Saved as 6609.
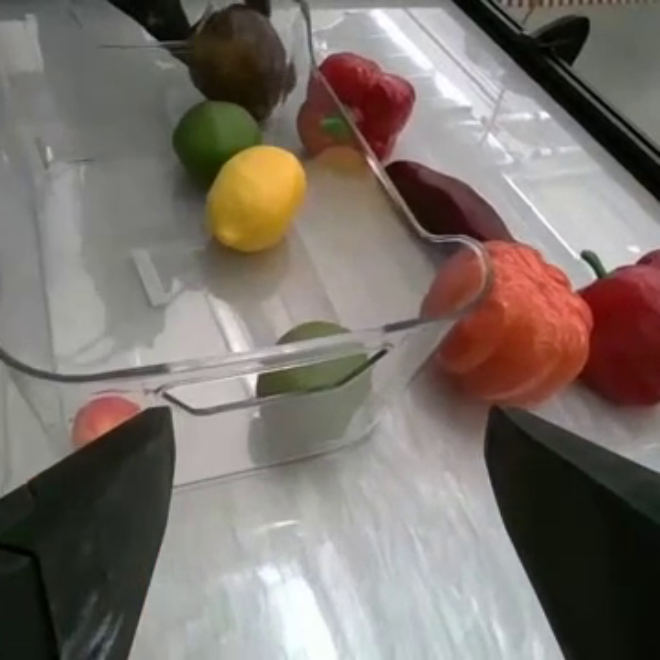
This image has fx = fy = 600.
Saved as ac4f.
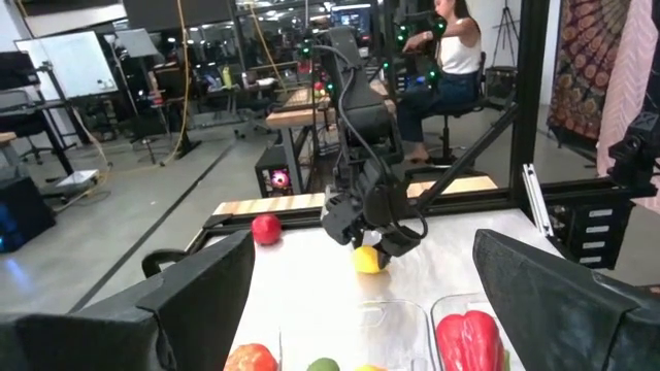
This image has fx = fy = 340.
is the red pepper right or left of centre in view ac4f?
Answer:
right
